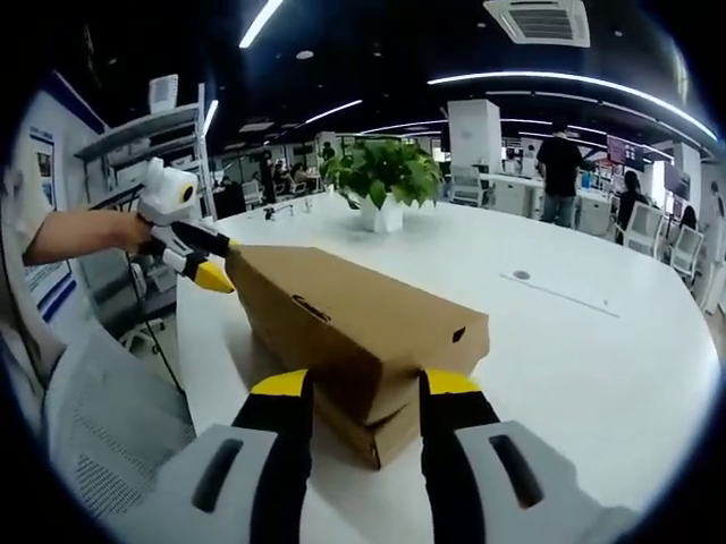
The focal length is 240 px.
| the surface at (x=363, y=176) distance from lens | 25.3 in |
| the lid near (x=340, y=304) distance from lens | 5.7 in |
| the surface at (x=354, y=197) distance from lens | 29.2 in |
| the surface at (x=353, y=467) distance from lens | 6.2 in |
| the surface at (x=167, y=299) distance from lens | 67.6 in |
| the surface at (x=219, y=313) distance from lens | 15.8 in |
